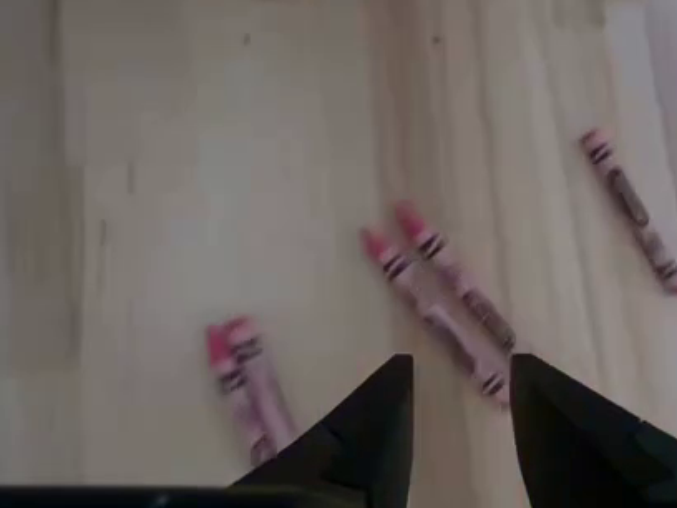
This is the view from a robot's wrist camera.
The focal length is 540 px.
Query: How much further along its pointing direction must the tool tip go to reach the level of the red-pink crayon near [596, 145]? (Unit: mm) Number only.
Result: 156
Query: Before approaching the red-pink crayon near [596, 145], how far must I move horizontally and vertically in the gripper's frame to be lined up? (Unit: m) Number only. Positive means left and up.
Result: -0.071, 0.028
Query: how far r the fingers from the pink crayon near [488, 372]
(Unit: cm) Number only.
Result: 11.3
